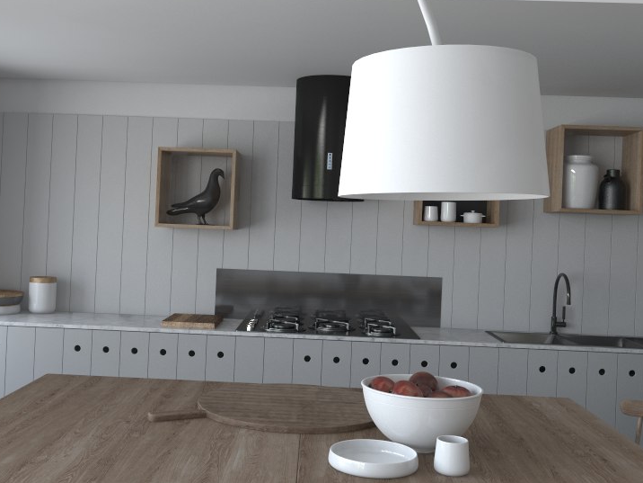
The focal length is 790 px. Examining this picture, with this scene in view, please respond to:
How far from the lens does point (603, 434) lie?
2348 millimetres

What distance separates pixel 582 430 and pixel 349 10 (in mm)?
1707

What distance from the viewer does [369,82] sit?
1628mm

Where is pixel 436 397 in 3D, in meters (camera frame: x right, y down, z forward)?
(0.29, 0.39, 2.01)

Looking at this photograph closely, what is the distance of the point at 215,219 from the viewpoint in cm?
474

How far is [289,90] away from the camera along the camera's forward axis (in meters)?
4.74

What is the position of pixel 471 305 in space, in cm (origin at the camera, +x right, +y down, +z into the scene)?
(88, 38, 476)

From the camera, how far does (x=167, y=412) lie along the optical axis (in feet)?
7.45

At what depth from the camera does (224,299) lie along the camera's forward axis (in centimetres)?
475

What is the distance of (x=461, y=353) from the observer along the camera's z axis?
4195 millimetres

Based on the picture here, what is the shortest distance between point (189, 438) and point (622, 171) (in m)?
3.51

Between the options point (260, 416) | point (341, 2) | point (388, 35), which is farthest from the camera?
point (388, 35)

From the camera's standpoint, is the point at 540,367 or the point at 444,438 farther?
the point at 540,367

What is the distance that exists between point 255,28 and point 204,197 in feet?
4.65

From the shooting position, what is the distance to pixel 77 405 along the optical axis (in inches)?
94.1

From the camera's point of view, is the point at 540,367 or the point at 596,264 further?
the point at 596,264

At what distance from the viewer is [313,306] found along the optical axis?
4.75 metres

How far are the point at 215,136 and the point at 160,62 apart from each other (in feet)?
2.36

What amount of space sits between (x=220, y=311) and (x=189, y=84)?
1.38m

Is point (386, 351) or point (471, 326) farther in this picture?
point (471, 326)

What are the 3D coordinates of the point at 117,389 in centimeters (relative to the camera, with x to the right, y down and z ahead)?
(-68, 49, 263)

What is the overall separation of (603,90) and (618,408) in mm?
1749

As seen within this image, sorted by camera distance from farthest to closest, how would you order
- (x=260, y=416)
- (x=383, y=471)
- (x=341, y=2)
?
(x=341, y=2)
(x=260, y=416)
(x=383, y=471)
